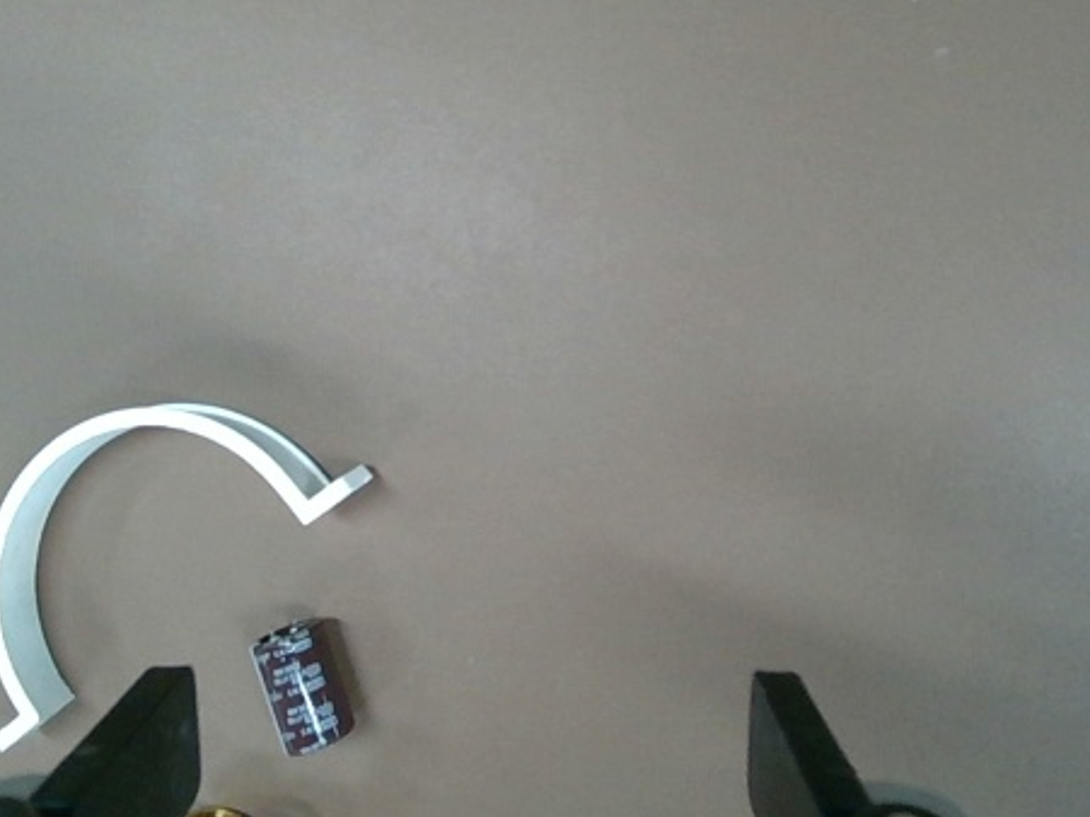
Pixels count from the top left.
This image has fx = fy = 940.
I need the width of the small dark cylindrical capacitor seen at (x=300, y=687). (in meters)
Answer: approx. 0.030 m
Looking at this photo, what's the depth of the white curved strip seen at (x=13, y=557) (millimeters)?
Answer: approx. 399 mm
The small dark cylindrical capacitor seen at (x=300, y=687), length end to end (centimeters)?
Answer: approx. 5.0 cm
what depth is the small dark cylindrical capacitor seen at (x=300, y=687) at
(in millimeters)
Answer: approx. 369 mm
